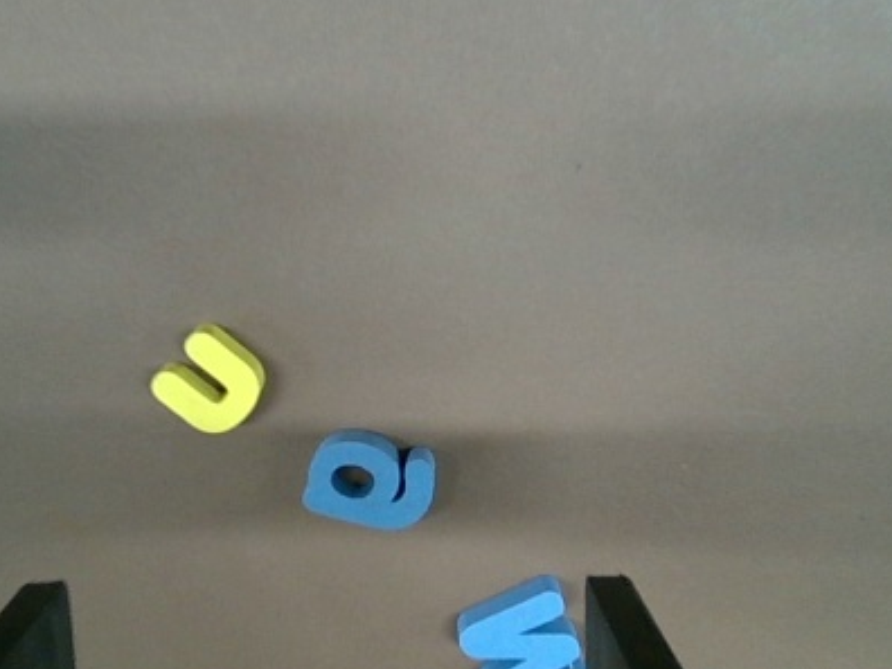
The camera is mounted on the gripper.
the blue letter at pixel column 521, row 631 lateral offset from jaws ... Right 48 mm.
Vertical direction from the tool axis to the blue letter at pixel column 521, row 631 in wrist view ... Down.
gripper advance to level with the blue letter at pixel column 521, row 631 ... 71 mm.
